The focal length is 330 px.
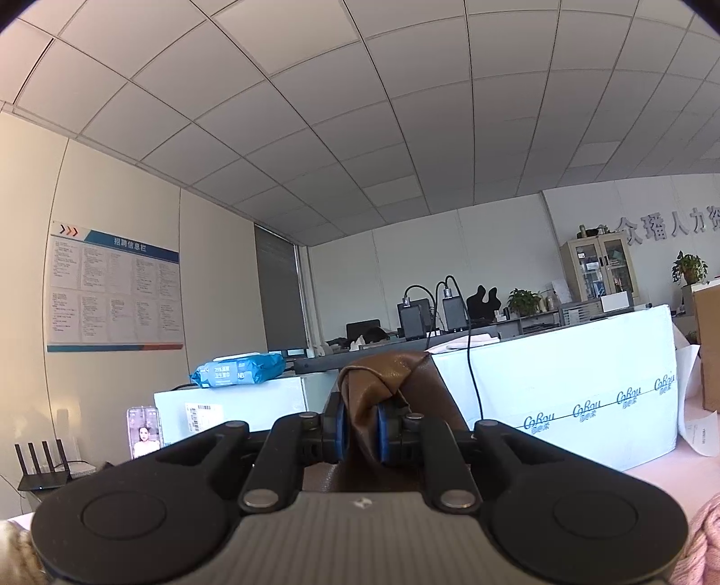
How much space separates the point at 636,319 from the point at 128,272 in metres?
2.54

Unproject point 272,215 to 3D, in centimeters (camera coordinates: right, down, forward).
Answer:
(-96.5, -111.2, 336.0)

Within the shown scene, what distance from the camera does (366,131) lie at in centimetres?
227.5

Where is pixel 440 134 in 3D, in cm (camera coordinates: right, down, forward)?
(62.8, -150.4, 236.9)

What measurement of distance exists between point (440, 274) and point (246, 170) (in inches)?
95.07

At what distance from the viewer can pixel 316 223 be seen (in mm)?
3726

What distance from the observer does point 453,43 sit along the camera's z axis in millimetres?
1411

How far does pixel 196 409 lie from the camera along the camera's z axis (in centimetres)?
68.5

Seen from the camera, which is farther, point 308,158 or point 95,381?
point 308,158

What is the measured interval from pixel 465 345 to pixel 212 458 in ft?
1.58

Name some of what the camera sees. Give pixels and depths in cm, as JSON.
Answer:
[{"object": "white box", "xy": [234, 405], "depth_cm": 64.9}]

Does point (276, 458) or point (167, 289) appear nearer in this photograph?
point (276, 458)

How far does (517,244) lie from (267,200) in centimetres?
279.7

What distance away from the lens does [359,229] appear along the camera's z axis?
4067mm

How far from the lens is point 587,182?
3139 mm

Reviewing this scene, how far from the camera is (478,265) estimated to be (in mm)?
3706

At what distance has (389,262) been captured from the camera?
13.122 ft

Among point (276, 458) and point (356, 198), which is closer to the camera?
point (276, 458)
